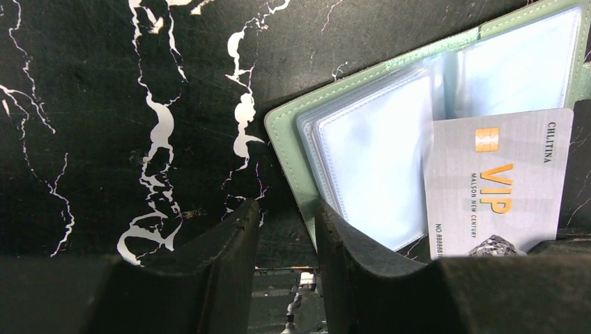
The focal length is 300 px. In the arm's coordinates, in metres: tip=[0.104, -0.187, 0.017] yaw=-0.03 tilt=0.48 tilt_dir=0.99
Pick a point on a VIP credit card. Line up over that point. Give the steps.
VIP credit card: at (495, 163)
Spot straight below the gripper: (283, 201)
Gap right in the image ≈ 0.087 m
Gap up in the image ≈ 0.027 m
Image right, in the arm's axes = (cos(yaw), sin(yaw)) = (cos(-0.03), sin(-0.03)) = (1.000, -0.030)
Image up, in the arm's axes = (-sin(yaw), cos(yaw)) = (0.030, 1.000)
Move = gap right · image right + gap up · image up = 0.087 · (1.000, -0.030) + 0.027 · (0.030, 1.000) = (0.088, 0.024) m
Target = tip + move = (0.104, -0.187) + (0.088, 0.024) = (0.192, -0.163) m
Distance to move = √(0.088² + 0.024²) = 0.091 m
Lined up before the move (within 0.02 m)? 0.091 ≥ 0.02, so no
